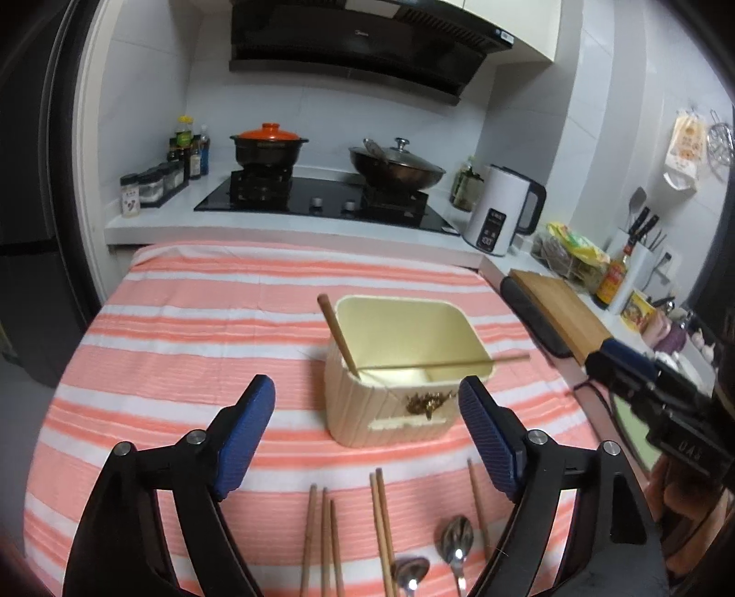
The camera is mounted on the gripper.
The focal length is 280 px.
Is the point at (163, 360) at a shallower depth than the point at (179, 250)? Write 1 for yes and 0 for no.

1

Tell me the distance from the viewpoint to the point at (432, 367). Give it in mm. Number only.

380

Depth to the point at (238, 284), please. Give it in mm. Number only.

491

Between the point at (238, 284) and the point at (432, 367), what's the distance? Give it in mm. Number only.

370

